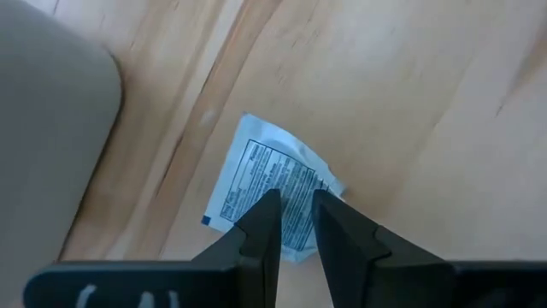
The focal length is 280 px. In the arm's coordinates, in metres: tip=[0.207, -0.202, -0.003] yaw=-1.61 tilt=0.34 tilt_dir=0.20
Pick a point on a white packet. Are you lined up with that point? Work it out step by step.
White packet: at (270, 162)
Where the gripper would land: (300, 203)
Error right in the image ~ -0.012 m
Error up in the image ~ 0.017 m
Image right, in the arm's axes = (cos(yaw), sin(yaw)) = (cos(-1.61), sin(-1.61)) = (-0.039, -0.999)
Image up, in the arm's axes = (-sin(yaw), cos(yaw)) = (0.999, -0.039)
Move = error right * image right + error up * image up = -0.012 * (-0.039, -0.999) + 0.017 * (0.999, -0.039) = (0.017, 0.011) m
Goal = tip + move = (0.207, -0.202) + (0.017, 0.011) = (0.224, -0.191) m
Length of the move = sqrt(0.017**2 + 0.011**2) = 0.02025 m
Lined up (within 0.02 m)? 0.02025 >= 0.02, so no
